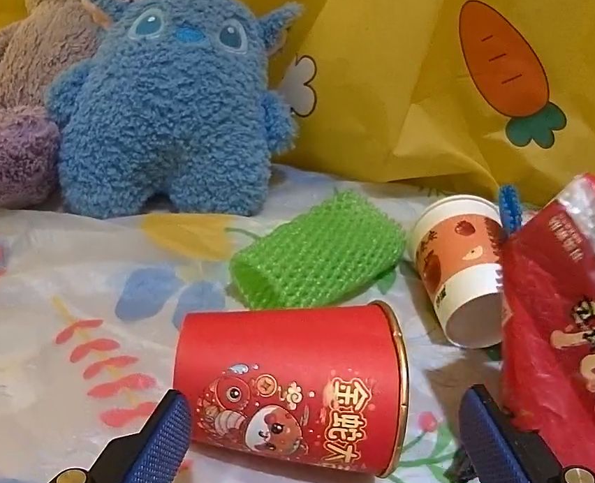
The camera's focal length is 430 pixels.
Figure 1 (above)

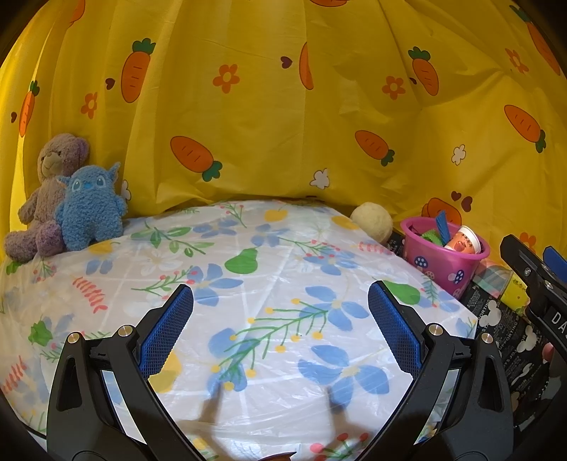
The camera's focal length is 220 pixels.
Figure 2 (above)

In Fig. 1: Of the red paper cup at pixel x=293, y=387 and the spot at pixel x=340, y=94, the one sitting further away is the spot at pixel x=340, y=94.
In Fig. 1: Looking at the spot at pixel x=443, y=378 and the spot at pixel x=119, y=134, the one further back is the spot at pixel x=119, y=134.
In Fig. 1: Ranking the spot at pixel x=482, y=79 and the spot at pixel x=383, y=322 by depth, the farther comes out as the spot at pixel x=482, y=79.
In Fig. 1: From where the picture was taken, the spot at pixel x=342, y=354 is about 0.149 m away.
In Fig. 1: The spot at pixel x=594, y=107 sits 0.341 m from the camera.
